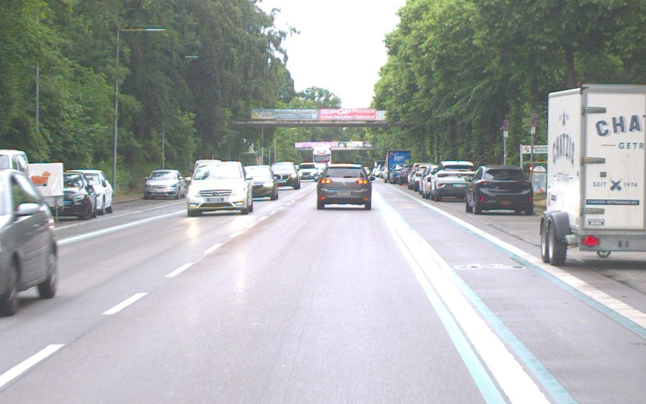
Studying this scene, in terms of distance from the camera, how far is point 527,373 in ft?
43.0

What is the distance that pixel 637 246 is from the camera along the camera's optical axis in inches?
1000

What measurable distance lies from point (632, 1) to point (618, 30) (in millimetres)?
1796

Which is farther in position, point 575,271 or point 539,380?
point 575,271

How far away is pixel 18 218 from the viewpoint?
18663mm

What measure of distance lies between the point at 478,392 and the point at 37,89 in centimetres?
5207

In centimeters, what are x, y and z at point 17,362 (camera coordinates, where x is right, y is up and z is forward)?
(-223, -116, 1362)

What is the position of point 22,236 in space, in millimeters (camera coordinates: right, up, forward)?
(-2926, -337, 18166)

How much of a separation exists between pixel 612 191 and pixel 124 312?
9495 mm

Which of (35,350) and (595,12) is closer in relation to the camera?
(35,350)

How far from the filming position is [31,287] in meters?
18.3

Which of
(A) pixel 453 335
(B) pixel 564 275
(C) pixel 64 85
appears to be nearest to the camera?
(A) pixel 453 335

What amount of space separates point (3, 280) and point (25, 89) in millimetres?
44196

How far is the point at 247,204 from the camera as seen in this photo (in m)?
54.4

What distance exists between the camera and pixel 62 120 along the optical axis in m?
70.4

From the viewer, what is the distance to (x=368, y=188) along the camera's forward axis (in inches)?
2285

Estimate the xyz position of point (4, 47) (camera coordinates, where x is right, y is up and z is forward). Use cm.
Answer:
(-1023, 492, 5979)

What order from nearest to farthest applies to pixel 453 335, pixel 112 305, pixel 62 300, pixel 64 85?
pixel 453 335
pixel 112 305
pixel 62 300
pixel 64 85

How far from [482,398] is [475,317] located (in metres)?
5.98

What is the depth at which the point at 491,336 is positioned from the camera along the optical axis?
15.9m

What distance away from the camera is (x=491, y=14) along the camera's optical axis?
70.1 m

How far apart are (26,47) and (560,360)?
48813 mm

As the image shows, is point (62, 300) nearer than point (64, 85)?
Yes
